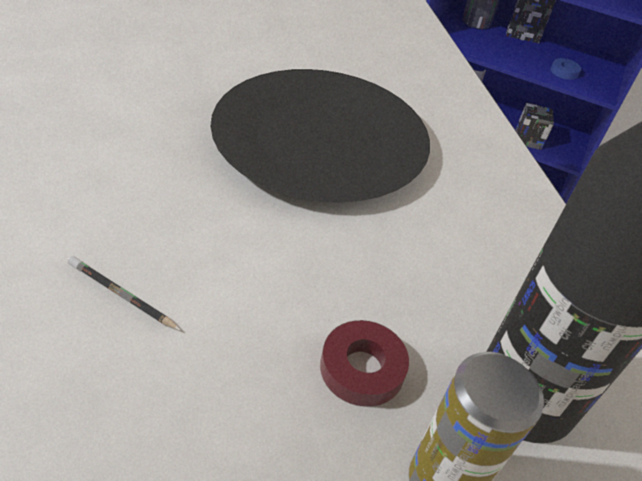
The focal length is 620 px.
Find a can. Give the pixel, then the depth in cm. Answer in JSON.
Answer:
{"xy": [478, 421], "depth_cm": 35.1}

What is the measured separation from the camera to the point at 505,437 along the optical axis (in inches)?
13.91

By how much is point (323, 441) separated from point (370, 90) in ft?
1.55

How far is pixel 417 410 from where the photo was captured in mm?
498

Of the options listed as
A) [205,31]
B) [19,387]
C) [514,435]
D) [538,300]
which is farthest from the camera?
[205,31]

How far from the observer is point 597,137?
62.44 inches

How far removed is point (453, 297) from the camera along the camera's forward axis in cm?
58.6

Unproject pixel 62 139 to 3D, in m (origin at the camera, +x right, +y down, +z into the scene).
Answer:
(-0.282, -0.111, 0.679)

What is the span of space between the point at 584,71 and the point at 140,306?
1.43 m

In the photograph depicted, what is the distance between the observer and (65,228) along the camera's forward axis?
58.9cm

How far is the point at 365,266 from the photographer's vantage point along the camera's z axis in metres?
0.60

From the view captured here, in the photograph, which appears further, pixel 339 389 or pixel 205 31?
pixel 205 31

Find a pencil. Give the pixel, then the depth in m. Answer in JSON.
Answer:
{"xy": [121, 292], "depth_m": 0.535}

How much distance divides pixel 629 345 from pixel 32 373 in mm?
429

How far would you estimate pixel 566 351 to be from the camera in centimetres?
41.0

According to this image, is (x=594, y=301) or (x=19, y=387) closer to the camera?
(x=594, y=301)

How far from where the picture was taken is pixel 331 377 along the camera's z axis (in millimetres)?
491

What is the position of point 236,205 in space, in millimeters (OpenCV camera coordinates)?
(-87, -36, 638)

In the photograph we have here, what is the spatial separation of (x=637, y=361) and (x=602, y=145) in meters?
0.28

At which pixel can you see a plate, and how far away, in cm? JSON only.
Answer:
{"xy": [320, 135], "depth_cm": 73.1}
